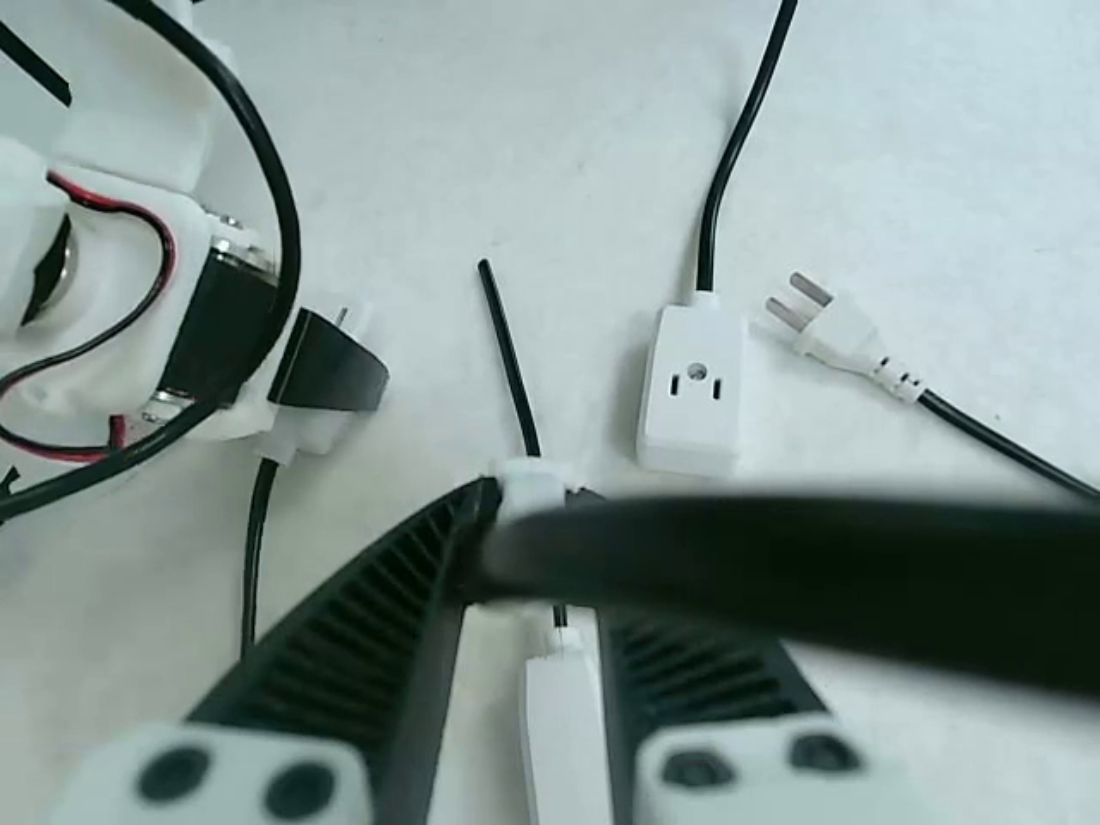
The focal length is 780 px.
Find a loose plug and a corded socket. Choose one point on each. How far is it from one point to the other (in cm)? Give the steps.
Loose plug: at (829, 330), depth ≈ 22.4 cm
Corded socket: at (695, 387), depth ≈ 21.9 cm
Offset in the image plane ≈ 4.3 cm
Depth offset = 22.4 − 21.9 = 0.5 cm
Straight-line distance = √(offset in the image plane² + depth offset²) = √(4.3² + 0.5²) = 4.3 cm
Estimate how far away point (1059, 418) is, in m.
0.221
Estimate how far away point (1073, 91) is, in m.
0.271
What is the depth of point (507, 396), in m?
0.245
